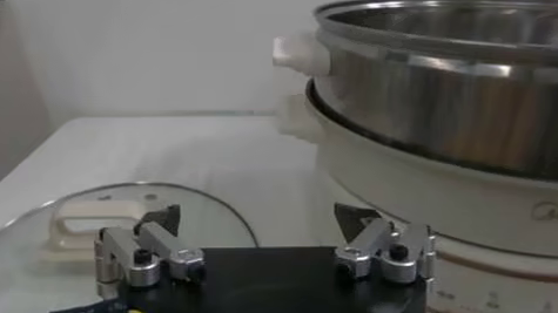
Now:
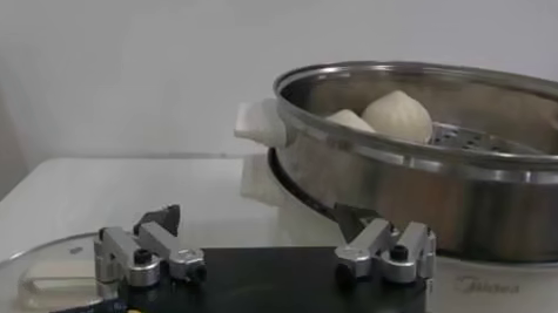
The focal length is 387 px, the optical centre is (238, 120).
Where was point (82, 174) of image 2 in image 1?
[107, 130]
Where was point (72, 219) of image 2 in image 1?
[99, 171]
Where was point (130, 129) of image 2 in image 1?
[154, 85]
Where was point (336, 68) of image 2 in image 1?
[375, 4]
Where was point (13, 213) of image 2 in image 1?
[40, 166]
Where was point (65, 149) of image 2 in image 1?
[89, 107]
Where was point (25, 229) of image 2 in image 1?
[53, 180]
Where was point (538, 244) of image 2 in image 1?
out of view
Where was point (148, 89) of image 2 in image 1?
[171, 43]
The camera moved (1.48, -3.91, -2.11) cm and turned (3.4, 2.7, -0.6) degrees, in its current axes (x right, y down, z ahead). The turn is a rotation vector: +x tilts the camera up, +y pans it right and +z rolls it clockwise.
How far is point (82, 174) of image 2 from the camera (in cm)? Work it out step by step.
Match in image 1: (107, 130)
Lens distortion: small
With the camera's turn undone = (107, 130) rotated by (-3.4, -2.7, 0.6) degrees = (86, 152)
Disparity in y = 152 - 174 = -22 px
Pixels from centre = 152 - 120 = 32 px
Depth = (focal length * move down - pixels from centre * move ahead) / disparity = (387 * (-3.91) - 32 * (-2.11)) / (-22) = (-1513.17 - (-67.52)) / (-22) = -1445.65 / (-22) = 65.7 cm
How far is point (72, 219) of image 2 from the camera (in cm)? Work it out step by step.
Match in image 1: (99, 171)
Lens distortion: small
With the camera's turn undone = (99, 171) rotated by (-3.4, -2.7, 0.6) degrees = (76, 194)
Disparity in y = 194 - 219 = -25 px
Pixels from centre = 194 - 120 = 74 px
Depth = (focal length * move down - pixels from centre * move ahead) / disparity = (387 * (-3.91) - 74 * (-2.11)) / (-25) = (-1513.17 - (-156.14)) / (-25) = -1357.03 / (-25) = 54.3 cm
